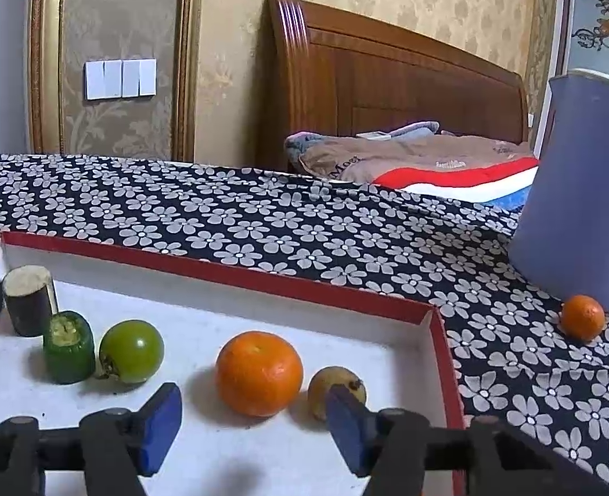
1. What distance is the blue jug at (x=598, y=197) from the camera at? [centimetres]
It's roughly 35.4 cm from the lens.
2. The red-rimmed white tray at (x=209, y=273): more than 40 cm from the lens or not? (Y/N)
N
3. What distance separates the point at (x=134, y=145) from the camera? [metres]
0.981 m.
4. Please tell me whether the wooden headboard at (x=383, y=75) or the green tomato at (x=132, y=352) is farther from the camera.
The wooden headboard is the farther one.
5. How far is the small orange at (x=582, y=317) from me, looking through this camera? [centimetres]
31.5 cm, roughly.
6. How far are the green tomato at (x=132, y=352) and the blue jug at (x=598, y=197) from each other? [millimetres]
They're about 420 mm apart.
